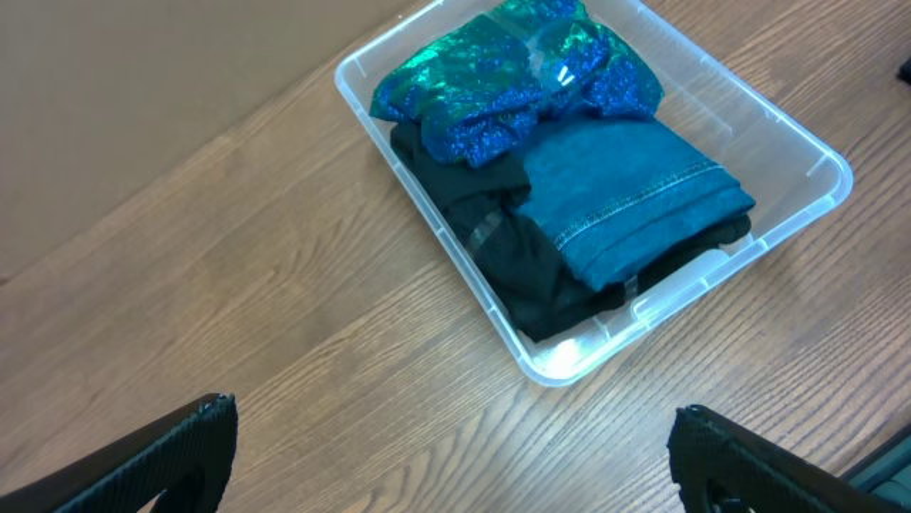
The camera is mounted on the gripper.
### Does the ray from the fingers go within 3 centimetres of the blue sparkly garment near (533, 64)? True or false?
false

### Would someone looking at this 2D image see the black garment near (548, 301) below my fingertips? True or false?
false

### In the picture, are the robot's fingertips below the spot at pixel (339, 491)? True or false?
false

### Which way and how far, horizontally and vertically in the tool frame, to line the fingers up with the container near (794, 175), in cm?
26.7 centimetres to the right, then 2.9 centimetres down

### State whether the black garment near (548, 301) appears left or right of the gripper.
right

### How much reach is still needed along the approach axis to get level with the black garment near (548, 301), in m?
0.269 metres

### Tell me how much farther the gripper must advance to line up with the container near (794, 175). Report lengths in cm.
28.4 centimetres

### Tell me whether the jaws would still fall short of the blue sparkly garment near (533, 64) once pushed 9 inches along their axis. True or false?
true

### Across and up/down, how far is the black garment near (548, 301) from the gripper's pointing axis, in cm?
7.8 centimetres to the right, then 13.6 centimetres down

